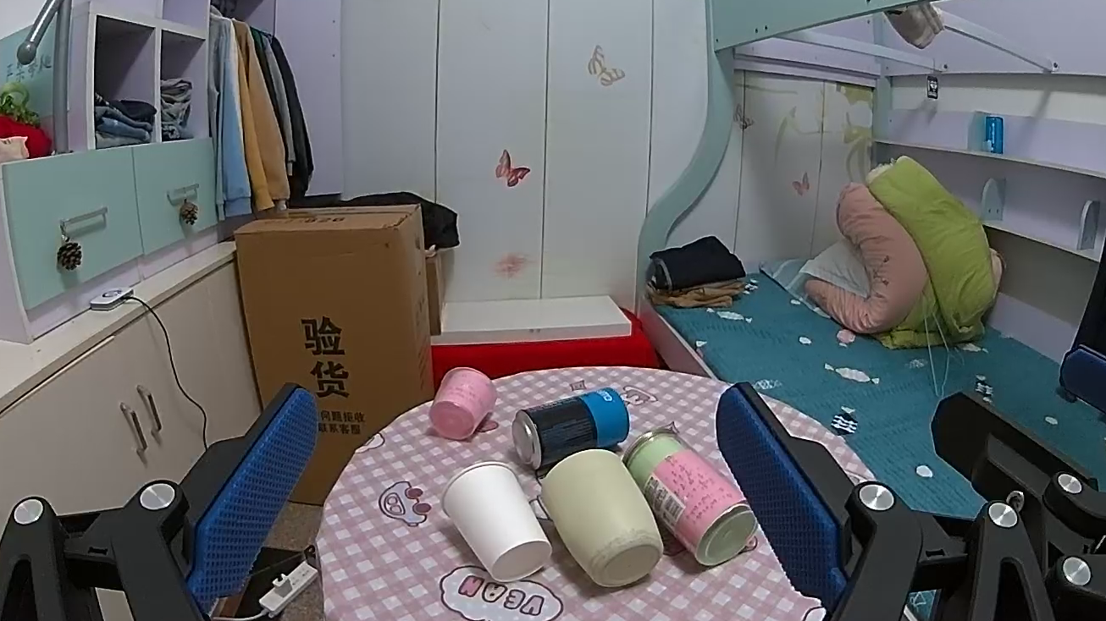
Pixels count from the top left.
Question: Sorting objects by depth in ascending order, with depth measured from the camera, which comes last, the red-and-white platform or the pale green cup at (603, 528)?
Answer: the red-and-white platform

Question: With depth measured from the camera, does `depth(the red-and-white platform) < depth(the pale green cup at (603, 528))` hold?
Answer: no

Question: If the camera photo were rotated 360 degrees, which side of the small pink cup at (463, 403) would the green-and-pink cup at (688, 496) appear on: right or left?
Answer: right

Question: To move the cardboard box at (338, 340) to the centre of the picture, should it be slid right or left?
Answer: right

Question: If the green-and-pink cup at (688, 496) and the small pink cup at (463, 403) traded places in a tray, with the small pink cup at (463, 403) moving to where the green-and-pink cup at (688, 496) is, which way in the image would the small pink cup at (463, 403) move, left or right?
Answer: right

